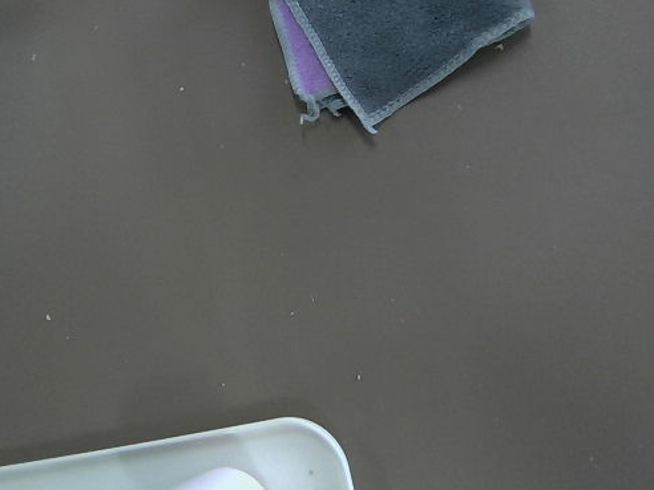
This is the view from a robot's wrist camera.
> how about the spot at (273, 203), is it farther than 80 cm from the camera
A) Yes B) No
B
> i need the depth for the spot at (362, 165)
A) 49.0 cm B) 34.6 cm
B
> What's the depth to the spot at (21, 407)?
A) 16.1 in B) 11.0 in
A
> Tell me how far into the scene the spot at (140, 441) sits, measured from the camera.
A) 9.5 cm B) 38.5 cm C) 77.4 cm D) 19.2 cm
B
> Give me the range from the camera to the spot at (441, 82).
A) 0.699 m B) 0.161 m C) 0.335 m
C
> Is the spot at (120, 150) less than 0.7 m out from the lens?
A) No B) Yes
B
